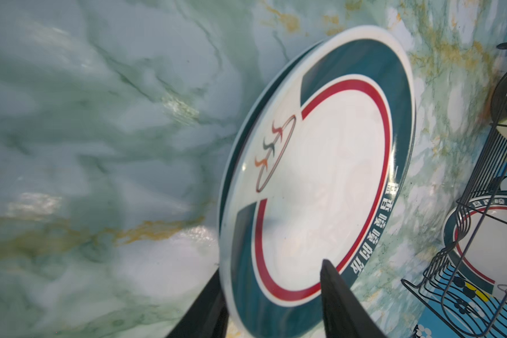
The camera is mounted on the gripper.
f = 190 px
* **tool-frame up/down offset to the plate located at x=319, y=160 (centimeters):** up: 3.3
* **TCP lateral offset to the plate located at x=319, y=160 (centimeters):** right: 3.0
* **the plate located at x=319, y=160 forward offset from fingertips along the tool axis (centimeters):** 4.9
